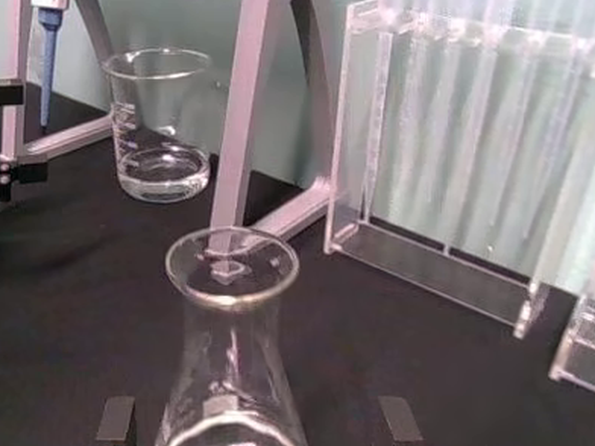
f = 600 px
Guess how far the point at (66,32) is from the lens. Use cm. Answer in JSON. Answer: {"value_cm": 70.4}
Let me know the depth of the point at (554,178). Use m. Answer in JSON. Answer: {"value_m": 0.428}
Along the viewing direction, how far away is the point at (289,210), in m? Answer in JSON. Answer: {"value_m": 0.503}
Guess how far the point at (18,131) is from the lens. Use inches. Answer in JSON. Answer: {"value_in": 21.9}
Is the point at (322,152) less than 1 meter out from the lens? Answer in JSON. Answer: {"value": true}
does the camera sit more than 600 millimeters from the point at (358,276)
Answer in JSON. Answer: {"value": false}
